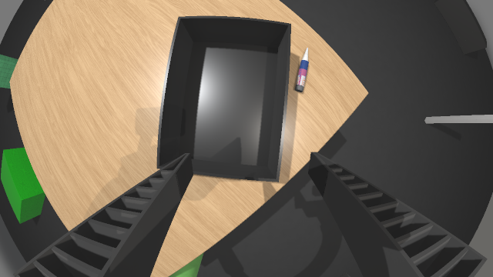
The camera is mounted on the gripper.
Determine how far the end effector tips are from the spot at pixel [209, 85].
0.229 m.

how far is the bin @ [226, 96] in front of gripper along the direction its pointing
0.208 m.

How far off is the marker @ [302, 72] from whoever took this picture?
0.303 m.

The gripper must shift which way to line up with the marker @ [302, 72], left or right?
Right.

